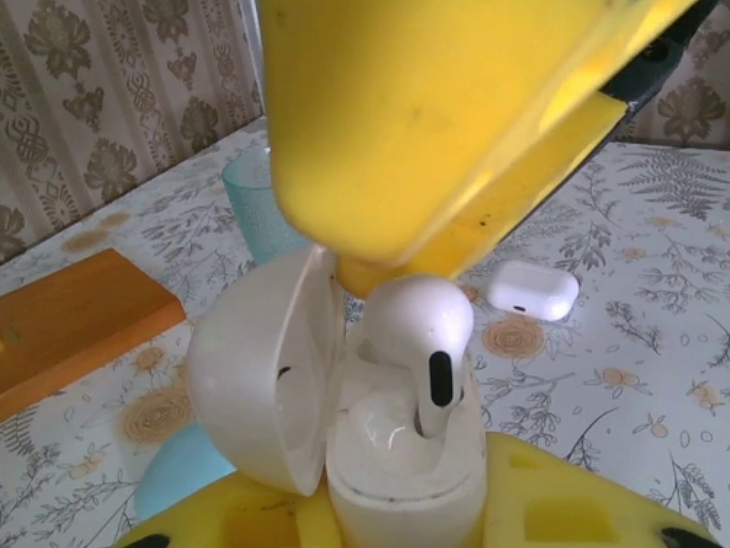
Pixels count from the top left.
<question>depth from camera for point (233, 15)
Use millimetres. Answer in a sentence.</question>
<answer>Point (233, 15) has a depth from the camera of 741 mm.</answer>
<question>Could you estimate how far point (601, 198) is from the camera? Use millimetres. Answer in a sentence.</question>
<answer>From the lens, point (601, 198) is about 496 mm away.</answer>
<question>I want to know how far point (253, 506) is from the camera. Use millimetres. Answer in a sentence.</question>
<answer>Point (253, 506) lies at roughly 70 mm from the camera.</answer>
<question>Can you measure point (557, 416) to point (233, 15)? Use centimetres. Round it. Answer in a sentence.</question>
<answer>Point (557, 416) and point (233, 15) are 66 cm apart.</answer>
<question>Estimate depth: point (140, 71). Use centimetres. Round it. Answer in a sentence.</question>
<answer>Point (140, 71) has a depth from the camera of 63 cm.</answer>
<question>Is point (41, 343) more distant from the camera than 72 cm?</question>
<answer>no</answer>
